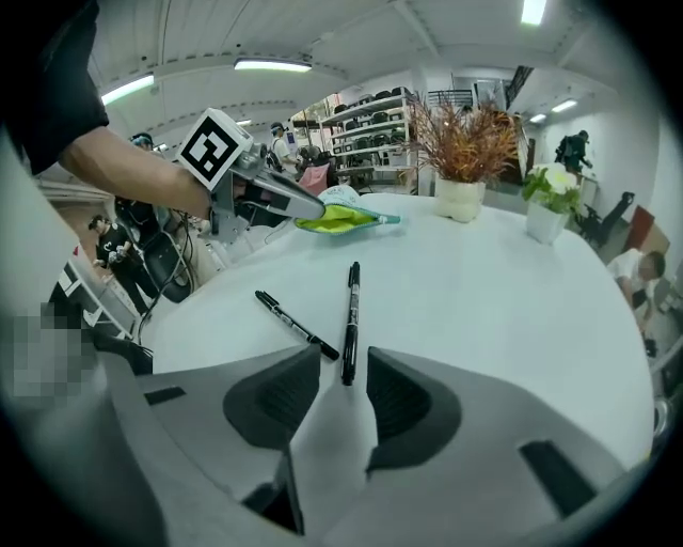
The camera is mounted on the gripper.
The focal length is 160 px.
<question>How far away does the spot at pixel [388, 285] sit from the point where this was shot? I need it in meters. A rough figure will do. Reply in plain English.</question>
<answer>The spot at pixel [388, 285] lies at roughly 0.19 meters from the camera.</answer>
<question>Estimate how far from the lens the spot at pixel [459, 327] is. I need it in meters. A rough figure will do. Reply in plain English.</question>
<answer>The distance between the lens and the spot at pixel [459, 327] is 0.13 meters.</answer>
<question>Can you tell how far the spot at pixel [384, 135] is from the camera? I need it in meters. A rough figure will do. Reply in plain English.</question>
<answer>The spot at pixel [384, 135] is at a depth of 2.47 meters.</answer>
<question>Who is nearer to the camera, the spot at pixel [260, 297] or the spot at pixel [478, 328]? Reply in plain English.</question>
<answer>In this photo, of the spot at pixel [260, 297] and the spot at pixel [478, 328], the one closer to the camera is the spot at pixel [478, 328].</answer>
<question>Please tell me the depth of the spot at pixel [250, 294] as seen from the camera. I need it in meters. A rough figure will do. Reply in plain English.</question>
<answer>In camera coordinates, the spot at pixel [250, 294] has a depth of 0.21 meters.</answer>
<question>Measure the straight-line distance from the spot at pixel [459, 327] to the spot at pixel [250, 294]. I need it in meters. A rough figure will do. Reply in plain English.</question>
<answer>The straight-line distance between the spot at pixel [459, 327] and the spot at pixel [250, 294] is 0.26 meters.</answer>
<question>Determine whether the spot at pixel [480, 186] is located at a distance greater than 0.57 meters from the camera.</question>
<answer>nope</answer>
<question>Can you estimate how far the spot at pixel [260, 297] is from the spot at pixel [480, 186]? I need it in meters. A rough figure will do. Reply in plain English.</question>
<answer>The Euclidean distance from the spot at pixel [480, 186] to the spot at pixel [260, 297] measures 0.43 meters.</answer>
